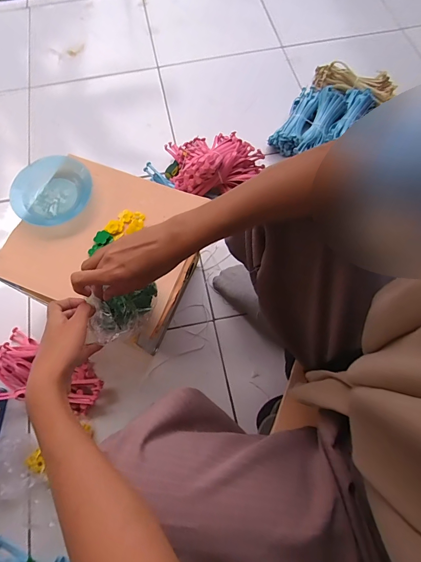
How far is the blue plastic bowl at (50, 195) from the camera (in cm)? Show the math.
Endpoints: (9, 191), (91, 190)
Real size ≈ 13.6 cm
Apparent size = √((91 − 9)² + (191 − 190)²) = 82 px
Focal length ≈ 330 px
Depth = focal length × real size ÷ apparent size = 330 × 13.6 ÷ 82 = 54.7 cm
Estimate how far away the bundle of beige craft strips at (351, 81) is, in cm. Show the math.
Endpoints: (315, 70), (396, 92)
Real size ≈ 23.1 cm
Apparent size = √((396 − 315)² + (92 − 70)²) = 84 px
Depth = focal length × real size ÷ apparent size = 330 × 23.1 ÷ 84 = 90.8 cm
